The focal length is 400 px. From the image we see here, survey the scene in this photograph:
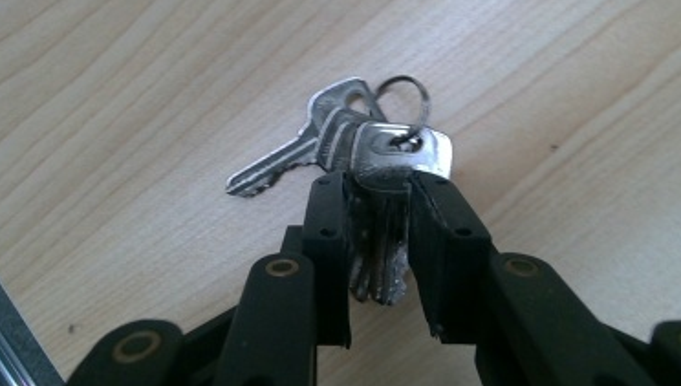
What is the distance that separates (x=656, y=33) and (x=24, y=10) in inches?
7.85

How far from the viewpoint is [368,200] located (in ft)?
0.320

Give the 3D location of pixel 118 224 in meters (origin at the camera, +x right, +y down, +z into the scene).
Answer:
(-0.072, 0.010, 0.128)

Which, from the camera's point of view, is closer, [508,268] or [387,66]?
[508,268]

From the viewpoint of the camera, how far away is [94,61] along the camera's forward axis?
12.9 centimetres

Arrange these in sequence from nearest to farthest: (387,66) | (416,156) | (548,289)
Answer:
(548,289) < (416,156) < (387,66)

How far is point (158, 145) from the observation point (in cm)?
12.7

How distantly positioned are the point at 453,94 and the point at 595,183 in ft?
0.160

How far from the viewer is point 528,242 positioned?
11.7 centimetres

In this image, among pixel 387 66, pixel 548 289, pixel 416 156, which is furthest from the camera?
pixel 387 66

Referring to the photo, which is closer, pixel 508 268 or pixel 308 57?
pixel 508 268

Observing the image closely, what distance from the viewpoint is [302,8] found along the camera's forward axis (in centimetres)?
12.3

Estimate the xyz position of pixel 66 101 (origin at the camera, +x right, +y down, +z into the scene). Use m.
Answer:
(-0.091, -0.030, 0.129)

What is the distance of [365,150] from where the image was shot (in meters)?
0.098

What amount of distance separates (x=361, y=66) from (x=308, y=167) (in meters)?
0.035

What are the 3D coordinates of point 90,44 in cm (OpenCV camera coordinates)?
(-8.3, -4.9, 12.9)

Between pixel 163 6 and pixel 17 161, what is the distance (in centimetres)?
7.1

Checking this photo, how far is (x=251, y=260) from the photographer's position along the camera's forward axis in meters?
0.124

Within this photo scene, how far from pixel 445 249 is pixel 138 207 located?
3.93 inches

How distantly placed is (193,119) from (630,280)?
14.0 centimetres

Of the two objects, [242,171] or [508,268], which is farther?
[242,171]

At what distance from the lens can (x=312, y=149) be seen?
12.2cm

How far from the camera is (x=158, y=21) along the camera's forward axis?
0.127 m
